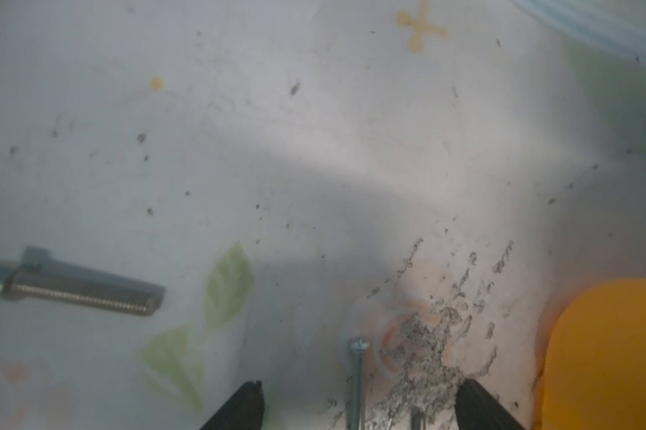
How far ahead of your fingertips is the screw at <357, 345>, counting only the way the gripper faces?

1.6 cm

